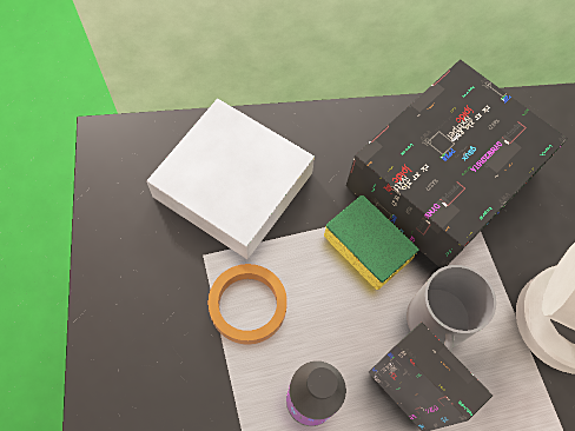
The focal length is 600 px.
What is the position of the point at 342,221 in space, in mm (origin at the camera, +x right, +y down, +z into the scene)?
(72, 9, 800)

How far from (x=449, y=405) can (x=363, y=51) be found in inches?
30.01

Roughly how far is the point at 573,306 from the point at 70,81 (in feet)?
5.399

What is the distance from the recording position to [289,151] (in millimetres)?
827

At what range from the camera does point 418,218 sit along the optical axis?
2.530 feet

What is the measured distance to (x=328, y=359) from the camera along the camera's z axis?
0.766 meters

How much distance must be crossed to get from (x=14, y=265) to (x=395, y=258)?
1227mm

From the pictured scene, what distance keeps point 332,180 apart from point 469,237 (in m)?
0.216

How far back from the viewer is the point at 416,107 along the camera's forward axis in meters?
0.815

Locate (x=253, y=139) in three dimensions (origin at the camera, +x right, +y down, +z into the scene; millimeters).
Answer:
(-47, -105, 833)

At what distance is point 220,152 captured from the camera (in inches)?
32.38

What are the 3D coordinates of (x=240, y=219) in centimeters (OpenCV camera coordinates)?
(-6.1, 0.5, 78.3)

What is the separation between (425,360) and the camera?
597mm

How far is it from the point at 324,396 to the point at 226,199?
0.309 metres

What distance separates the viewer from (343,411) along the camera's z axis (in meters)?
0.741

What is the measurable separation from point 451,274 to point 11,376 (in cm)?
123.1

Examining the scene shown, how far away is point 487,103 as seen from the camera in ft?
2.696

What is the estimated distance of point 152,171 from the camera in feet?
2.839
